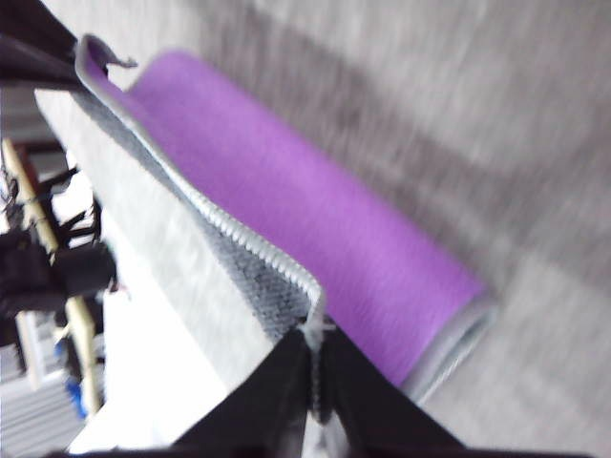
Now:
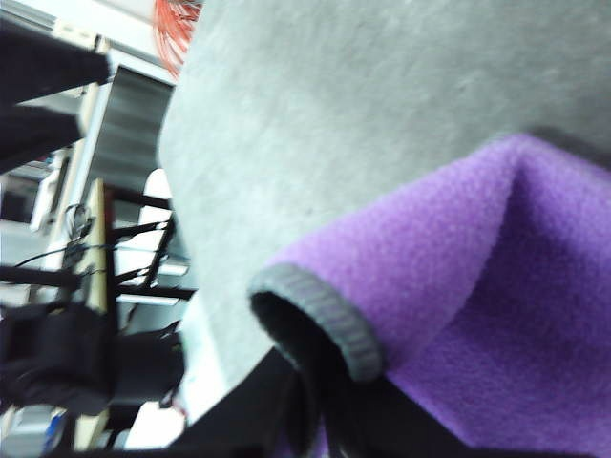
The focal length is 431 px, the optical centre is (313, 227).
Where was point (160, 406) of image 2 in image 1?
[110, 291]
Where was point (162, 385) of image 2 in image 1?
[104, 277]
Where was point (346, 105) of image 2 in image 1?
[127, 33]
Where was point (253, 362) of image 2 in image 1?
[144, 235]
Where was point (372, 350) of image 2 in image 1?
moved
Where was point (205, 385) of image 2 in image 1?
[129, 265]
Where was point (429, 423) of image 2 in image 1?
on the gripper
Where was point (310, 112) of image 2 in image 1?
[112, 42]
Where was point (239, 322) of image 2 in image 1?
[129, 214]
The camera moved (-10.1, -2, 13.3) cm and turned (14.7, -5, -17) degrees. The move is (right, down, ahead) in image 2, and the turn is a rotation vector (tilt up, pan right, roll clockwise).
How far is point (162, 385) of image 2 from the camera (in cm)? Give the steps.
Same point in image 1: (104, 277)
Lens distortion: small
Without the rotation = (104, 277) rotated by (-14.7, 5, 17) degrees = (118, 329)
Shift in y = 329 - 385 = -56 px
Pixels from centre = 329 - 227 = 102 px
Depth = (focal length · move down - pixels from centre · move ahead) / shift = (431 · (-2) - 102 · 13.3) / (-56) = (-862 - 1356.6) / (-56) = -2218.6 / (-56) = 39.6 cm
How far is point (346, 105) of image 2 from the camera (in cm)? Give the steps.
Same point in image 1: (127, 33)
Lens distortion: small
Without the rotation = (127, 33) rotated by (-14.7, 5, 17) degrees = (225, 122)
Shift in x = 225 - 346 = -121 px
Pixels from centre = 225 - 313 = -88 px
Depth = (focal length · move right - pixels from centre · move ahead) / shift = (431 · (-10.1) - (-88) · 13.3) / (-121) = (-4353.1 - (-1170.4)) / (-121) = -3182.7 / (-121) = 26.3 cm
